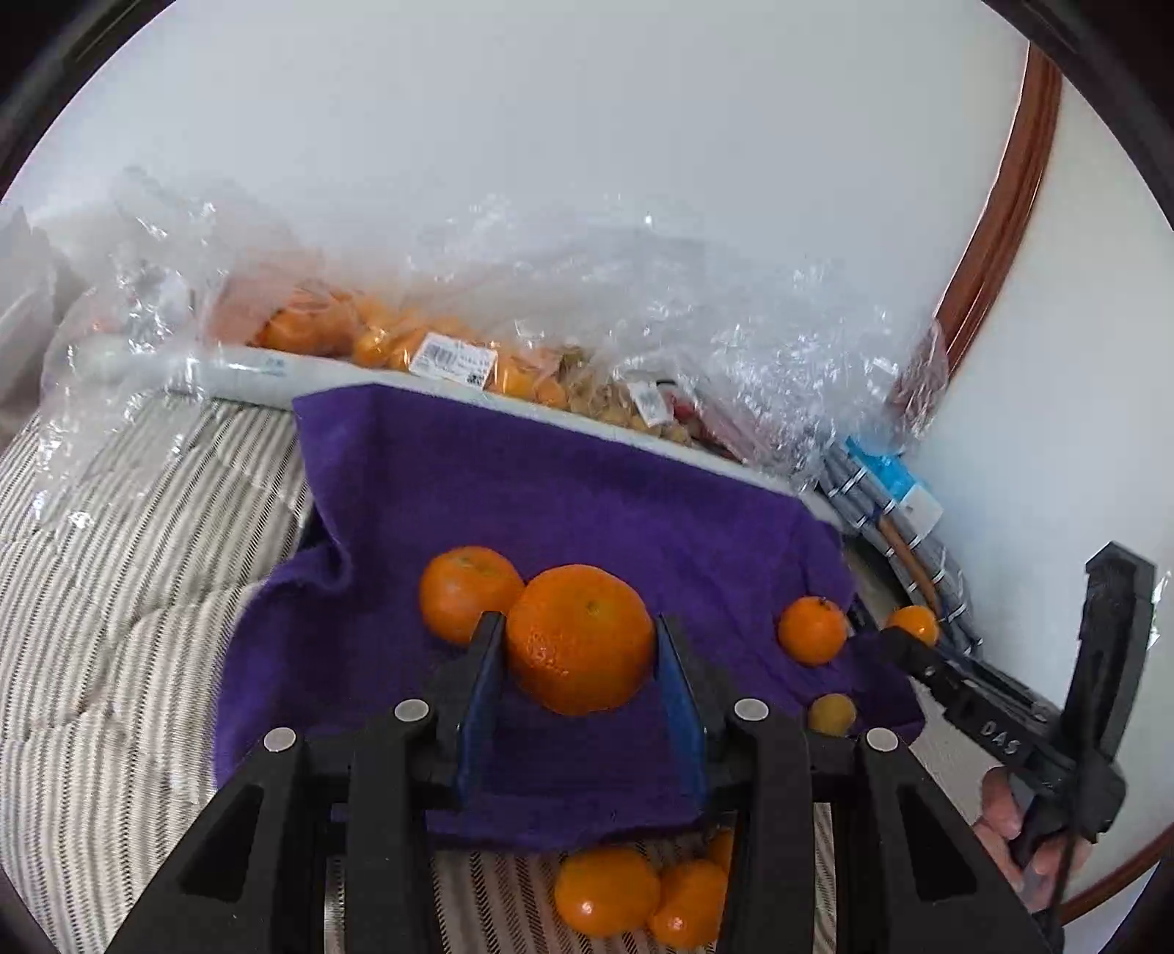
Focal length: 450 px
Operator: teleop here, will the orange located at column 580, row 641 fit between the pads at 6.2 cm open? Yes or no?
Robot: Yes.
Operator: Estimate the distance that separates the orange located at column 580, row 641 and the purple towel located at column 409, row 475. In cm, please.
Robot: Straight-line distance, the orange located at column 580, row 641 to the purple towel located at column 409, row 475: 15.6 cm.
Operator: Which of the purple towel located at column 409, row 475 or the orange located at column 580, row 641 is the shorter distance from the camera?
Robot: The purple towel located at column 409, row 475 and the orange located at column 580, row 641 differ in depth, and the closer of them is the orange.
